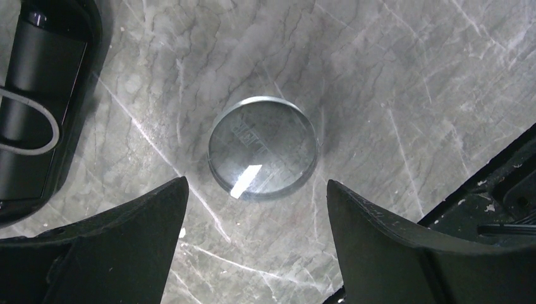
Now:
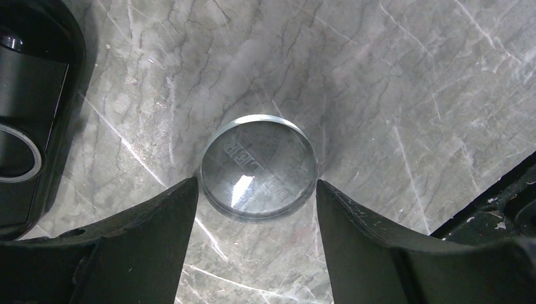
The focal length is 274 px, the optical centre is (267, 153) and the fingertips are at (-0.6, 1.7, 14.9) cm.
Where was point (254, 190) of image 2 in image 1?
[257, 170]
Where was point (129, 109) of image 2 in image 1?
[140, 89]
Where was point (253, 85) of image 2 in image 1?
[257, 67]
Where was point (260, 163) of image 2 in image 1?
[264, 143]
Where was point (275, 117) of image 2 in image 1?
[277, 98]
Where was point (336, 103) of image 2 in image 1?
[334, 86]
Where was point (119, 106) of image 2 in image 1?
[131, 86]
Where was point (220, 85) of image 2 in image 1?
[226, 67]
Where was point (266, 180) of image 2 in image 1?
[269, 160]
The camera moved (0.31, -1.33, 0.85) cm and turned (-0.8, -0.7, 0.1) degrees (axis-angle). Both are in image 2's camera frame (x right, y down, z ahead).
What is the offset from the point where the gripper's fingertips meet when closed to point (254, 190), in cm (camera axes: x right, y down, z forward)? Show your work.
Match in image 1: (257, 170)
Lens distortion: small
With the camera's turn undone = (257, 170) rotated by (0.8, 0.7, -0.1) degrees = (260, 166)
Shift in y = 166 − 190 = -24 px
Pixels from centre = 166 − 153 = 13 px
Depth = (focal length × move down − pixels from centre × move ahead) ÷ shift = (274 × (-1.33) − 13 × 0.85) ÷ (-24) = (-364.42 − 11.05) ÷ (-24) = -375.47 ÷ (-24) = 15.6 cm
Right of the camera = (x − centre x) × depth ÷ focal length = (254 − 267) × 15.6 ÷ 274 = -0.7 cm
Down from the camera = (y − centre y) × depth ÷ focal length = (190 − 153) × 15.6 ÷ 274 = 2.1 cm
Offset = (right, down, depth) − fingertips = (-0.7, 2.1, 15.6) − (-0.6, 1.7, 14.9) = (-0.1, 0.4, 0.7) cm
If I closed now, would that point be between the fingertips? yes
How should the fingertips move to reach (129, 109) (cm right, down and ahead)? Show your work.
Match in image 1: (140, 89)
Lens distortion: small
With the camera's turn undone = (140, 89) rotated by (0.8, 0.7, -0.1) degrees = (144, 86)
Shift in y = 86 − 109 = -23 px
Pixels from centre = 86 − 153 = -67 px
Depth = (focal length × move down − pixels from centre × move ahead) ÷ shift = (274 × (-1.33) − (-67) × 0.85) ÷ (-23) = (-364.42 − (-56.95)) ÷ (-23) = -307.47 ÷ (-23) = 13.4 cm
Right of the camera = (x − centre x) × depth ÷ focal length = (129 − 267) × 13.4 ÷ 274 = -6.7 cm
Down from the camera = (y − centre y) × depth ÷ focal length = (109 − 153) × 13.4 ÷ 274 = -2.2 cm
Offset = (right, down, depth) − fingertips = (-6.7, -2.2, 13.4) − (-0.6, 1.7, 14.9) = (-6.1, -3.9, -1.5) cm
If I closed now, would that point be between the fingertips? no
